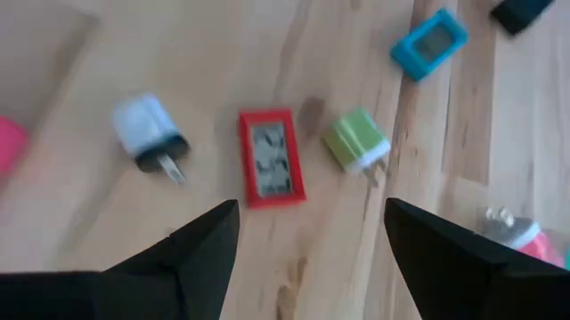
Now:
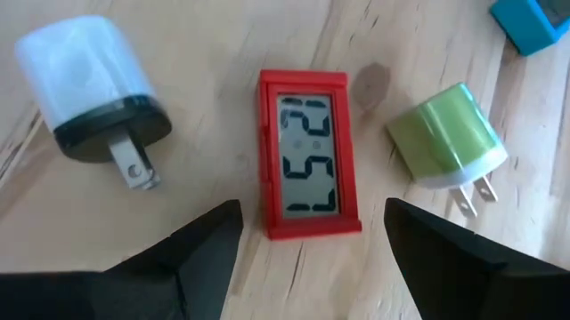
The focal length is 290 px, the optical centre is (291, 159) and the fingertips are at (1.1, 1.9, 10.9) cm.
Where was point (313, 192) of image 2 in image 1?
[276, 180]
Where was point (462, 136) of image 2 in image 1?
[365, 137]
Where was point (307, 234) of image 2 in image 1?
[274, 204]
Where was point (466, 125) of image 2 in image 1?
[363, 131]
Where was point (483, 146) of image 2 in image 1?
[376, 141]
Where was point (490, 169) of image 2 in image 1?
[379, 154]
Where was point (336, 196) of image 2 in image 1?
[290, 182]
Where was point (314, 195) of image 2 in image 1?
[277, 182]
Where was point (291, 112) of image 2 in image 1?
[259, 134]
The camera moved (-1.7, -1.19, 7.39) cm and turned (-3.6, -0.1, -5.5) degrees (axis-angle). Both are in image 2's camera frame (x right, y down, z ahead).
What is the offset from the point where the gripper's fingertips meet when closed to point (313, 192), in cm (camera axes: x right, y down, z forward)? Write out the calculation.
Same point in image 1: (276, 180)
Lens distortion: small
Corrected for the turn = (276, 180) rotated by (3.6, 0.1, 5.5) degrees = (275, 160)
Shift in x = 275 - 313 = -38 px
Pixels from centre = 275 - 291 = -16 px
Depth = (focal length * move right - pixels from centre * move ahead) / shift = (290 * (-1.7) - (-16) * 7.39) / (-38) = (-493 - (-118.24)) / (-38) = -374.76 / (-38) = 9.9 cm
Right of the camera = (x - centre x) * depth / focal length = (313 - 291) * 9.9 / 290 = 0.8 cm
Down from the camera = (y - centre y) * depth / focal length = (192 - 159) * 9.9 / 290 = 1.1 cm
Offset = (right, down, depth) - fingertips = (0.8, 1.1, 9.9) - (1.1, 1.9, 10.9) = (-0.3, -0.8, -1.0) cm
If I closed now, would that point be between the fingertips? maybe
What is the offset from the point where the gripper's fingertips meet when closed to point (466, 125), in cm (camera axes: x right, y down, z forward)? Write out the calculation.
Same point in image 1: (363, 131)
Lens distortion: small
Corrected for the turn = (363, 131) rotated by (3.6, 0.1, 5.5) degrees = (367, 120)
Shift in x = 367 - 466 = -99 px
Pixels from centre = 367 - 291 = 76 px
Depth = (focal length * move right - pixels from centre * move ahead) / shift = (290 * (-1.7) - 76 * 7.39) / (-99) = (-493 - 561.64) / (-99) = -1054.64 / (-99) = 10.7 cm
Right of the camera = (x - centre x) * depth / focal length = (466 - 291) * 10.7 / 290 = 6.5 cm
Down from the camera = (y - centre y) * depth / focal length = (125 - 159) * 10.7 / 290 = -1.3 cm
Offset = (right, down, depth) - fingertips = (6.5, -1.3, 10.7) - (1.1, 1.9, 10.9) = (5.4, -3.2, -0.2) cm
If I closed now, would that point be between the fingertips? no
